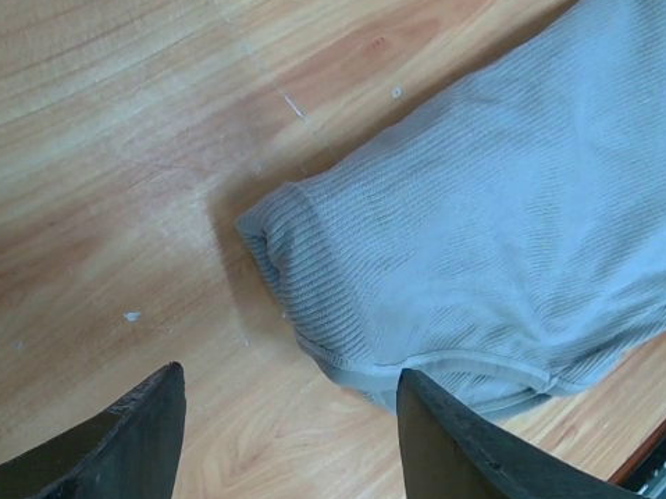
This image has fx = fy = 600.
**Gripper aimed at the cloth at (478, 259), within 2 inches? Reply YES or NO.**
NO

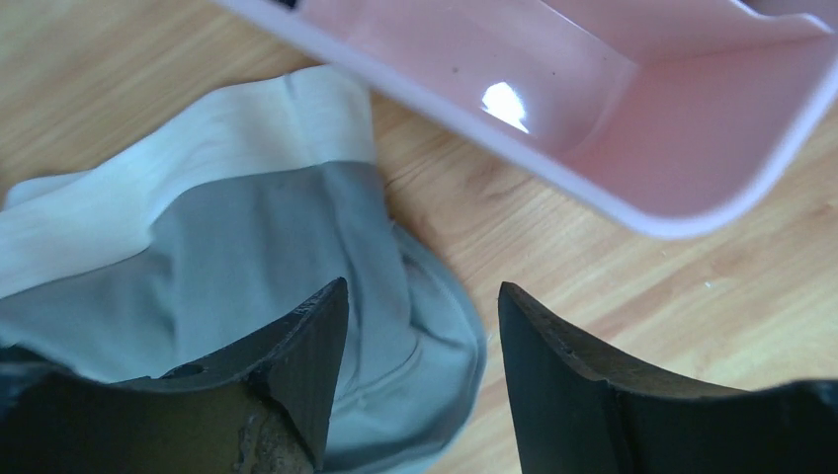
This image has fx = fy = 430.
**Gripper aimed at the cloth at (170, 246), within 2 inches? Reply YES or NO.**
NO

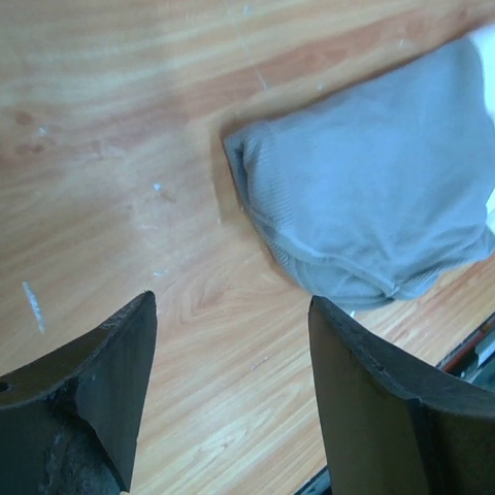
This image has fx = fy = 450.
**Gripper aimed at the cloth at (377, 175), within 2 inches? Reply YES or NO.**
NO

